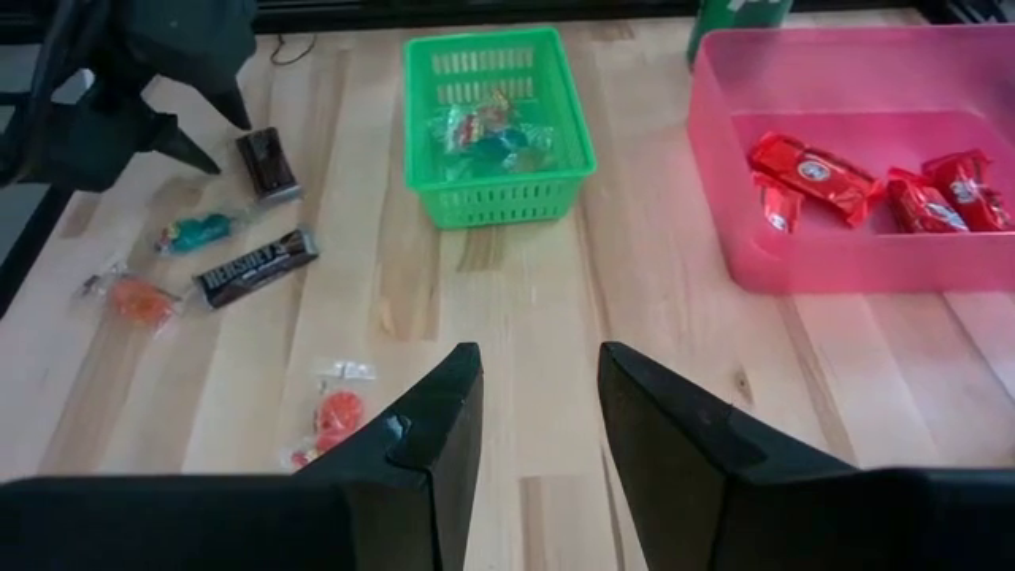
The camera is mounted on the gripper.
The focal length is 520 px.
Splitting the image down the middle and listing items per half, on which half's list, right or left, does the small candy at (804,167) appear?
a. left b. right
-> b
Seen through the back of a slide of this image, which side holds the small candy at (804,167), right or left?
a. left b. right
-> a
